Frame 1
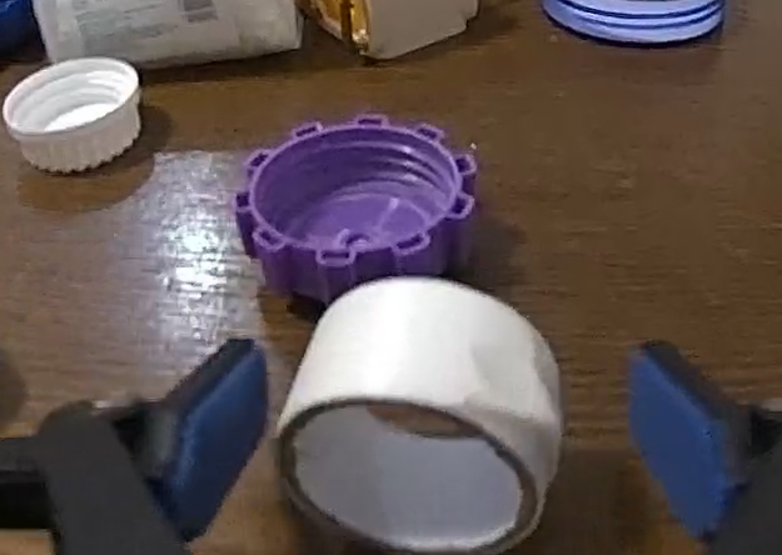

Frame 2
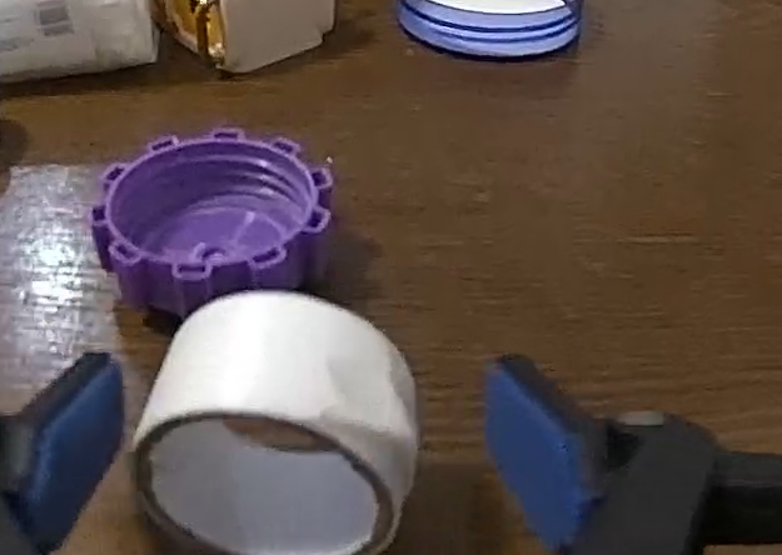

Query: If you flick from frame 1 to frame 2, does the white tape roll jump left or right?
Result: left
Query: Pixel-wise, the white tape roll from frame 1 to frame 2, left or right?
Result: left
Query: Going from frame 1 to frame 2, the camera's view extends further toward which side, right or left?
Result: right
